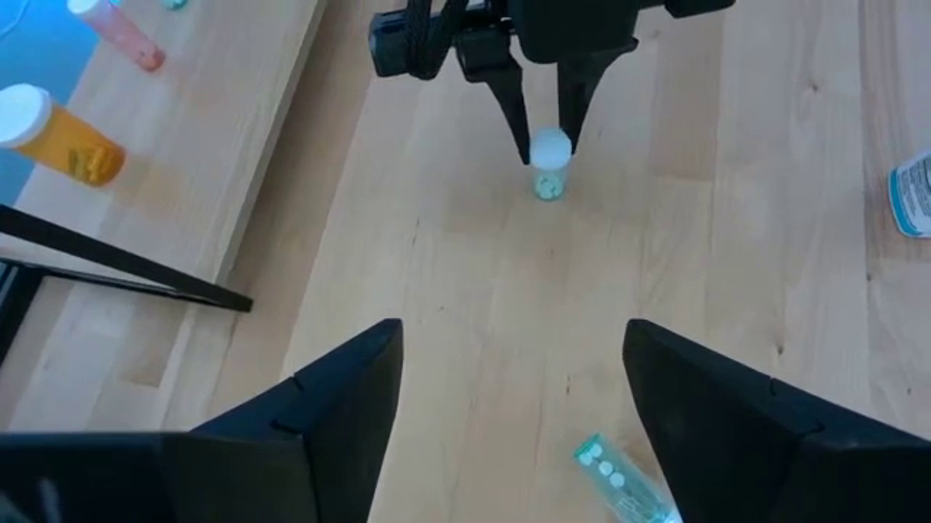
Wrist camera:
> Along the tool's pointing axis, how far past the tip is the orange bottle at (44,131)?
22.3 centimetres
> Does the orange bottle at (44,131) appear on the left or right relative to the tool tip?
Left
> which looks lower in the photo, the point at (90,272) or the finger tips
The finger tips
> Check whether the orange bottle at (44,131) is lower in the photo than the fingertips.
No
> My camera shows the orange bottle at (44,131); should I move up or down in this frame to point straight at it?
Up
